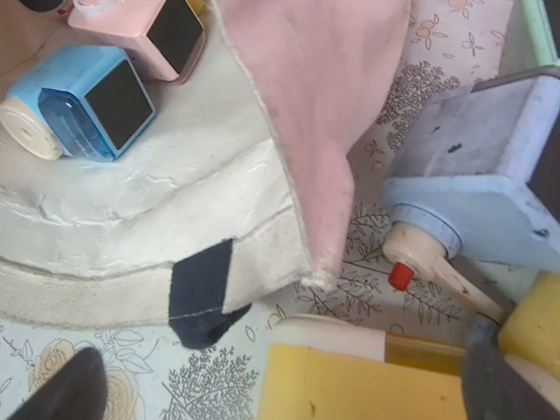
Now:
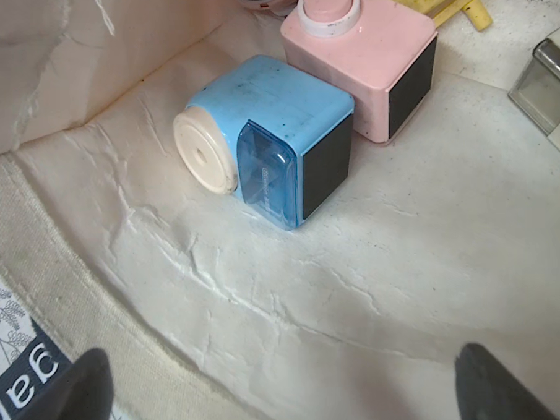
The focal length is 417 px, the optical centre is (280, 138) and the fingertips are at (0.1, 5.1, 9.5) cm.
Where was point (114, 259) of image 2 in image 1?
out of view
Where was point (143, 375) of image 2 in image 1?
[7, 290]
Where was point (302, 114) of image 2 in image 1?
[79, 70]
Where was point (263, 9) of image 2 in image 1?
[63, 15]
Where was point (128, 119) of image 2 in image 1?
out of view
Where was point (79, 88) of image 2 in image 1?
out of view
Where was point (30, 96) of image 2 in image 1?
out of view
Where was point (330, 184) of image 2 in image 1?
[136, 119]
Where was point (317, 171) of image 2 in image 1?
[110, 108]
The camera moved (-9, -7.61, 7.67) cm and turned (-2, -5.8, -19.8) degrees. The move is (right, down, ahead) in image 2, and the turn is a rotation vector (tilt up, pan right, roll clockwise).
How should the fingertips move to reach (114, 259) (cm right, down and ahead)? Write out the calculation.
Same point in image 1: out of view, so can't triangulate
Depth ≈ 19.9 cm
Right of the camera ≈ -8.0 cm
Down from the camera ≈ 5.4 cm
Offset = (right, down, depth) - fingertips = (-8.0, 5.4, 19.9) - (0.1, 5.1, 9.5) = (-8.1, 0.3, 10.4) cm
Would closing now pinch that exact spot? no
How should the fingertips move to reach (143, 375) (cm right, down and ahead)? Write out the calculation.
Same point in image 1: (7, 290)
Lens distortion: small
With the camera's turn undone = (7, 290) rotated by (2, 5.8, 19.8) degrees = (35, 178)
Parallax in y = 178 - 375 = -197 px
Pixels from centre = 178 - 138 = 40 px
Depth = (focal length × move down - pixels from centre × move ahead) / parallax = (417 × (-7.61) - 40 × 7.67) / (-197) = (-3173.37 - 306.8) / (-197) = -3480.17 / (-197) = 17.7 cm
Right of the camera ≈ -5.8 cm
Down from the camera ≈ 9.4 cm
Offset = (right, down, depth) - fingertips = (-5.8, 9.4, 17.7) - (0.1, 5.1, 9.5) = (-5.9, 4.3, 8.2) cm
Would closing now pinch that exact spot? no
